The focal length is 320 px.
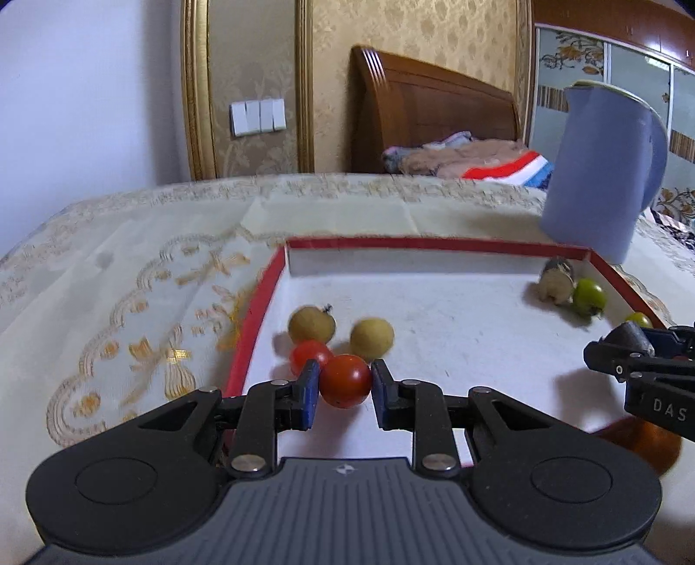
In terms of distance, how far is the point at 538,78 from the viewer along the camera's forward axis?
2.463 metres

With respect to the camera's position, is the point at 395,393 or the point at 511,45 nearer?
the point at 395,393

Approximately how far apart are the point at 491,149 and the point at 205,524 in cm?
164.8

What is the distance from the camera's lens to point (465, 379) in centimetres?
18.7

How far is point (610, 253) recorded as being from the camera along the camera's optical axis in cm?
31.8

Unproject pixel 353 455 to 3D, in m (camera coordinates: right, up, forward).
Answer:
(0.005, -0.082, 0.147)

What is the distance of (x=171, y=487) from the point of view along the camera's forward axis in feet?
0.155

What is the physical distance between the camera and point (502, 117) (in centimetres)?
184.7

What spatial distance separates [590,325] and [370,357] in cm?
20.1

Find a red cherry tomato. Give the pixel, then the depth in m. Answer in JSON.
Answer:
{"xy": [346, 380], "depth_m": 0.130}

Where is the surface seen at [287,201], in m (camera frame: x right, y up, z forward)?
(-0.079, 0.122, 0.438)

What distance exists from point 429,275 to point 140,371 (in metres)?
0.242

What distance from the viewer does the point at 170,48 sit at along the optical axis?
58.2 cm

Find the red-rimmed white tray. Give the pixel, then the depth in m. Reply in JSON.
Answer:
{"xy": [435, 246], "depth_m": 0.271}

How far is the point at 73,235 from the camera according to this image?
0.372m

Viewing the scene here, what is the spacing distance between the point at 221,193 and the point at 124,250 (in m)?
0.199

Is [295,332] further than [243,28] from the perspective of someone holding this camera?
No

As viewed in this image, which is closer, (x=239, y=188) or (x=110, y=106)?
(x=239, y=188)

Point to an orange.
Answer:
(647, 439)

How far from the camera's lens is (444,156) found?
1.062m
